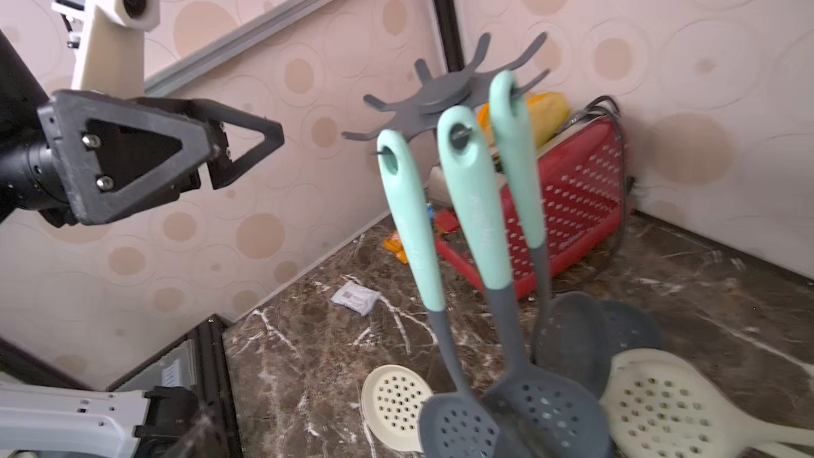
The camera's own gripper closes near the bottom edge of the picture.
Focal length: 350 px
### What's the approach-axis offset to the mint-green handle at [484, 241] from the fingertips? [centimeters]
9.6 cm

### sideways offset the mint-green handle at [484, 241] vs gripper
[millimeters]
right by 62 mm

